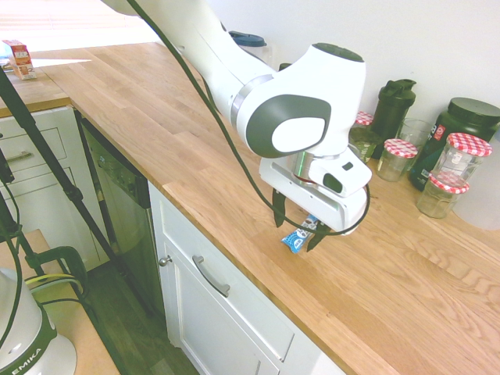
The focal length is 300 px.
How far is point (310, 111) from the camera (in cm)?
34.7
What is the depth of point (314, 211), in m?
0.500
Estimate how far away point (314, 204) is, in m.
0.494
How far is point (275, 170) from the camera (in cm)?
53.4
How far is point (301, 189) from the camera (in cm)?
50.4
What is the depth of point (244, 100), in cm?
36.2
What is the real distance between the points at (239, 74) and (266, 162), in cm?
18.7
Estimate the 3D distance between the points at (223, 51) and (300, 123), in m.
0.142
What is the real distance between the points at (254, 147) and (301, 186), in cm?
16.4
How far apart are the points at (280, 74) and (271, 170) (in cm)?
20.7
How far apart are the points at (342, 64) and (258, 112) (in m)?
0.113
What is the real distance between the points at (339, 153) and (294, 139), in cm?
10.4
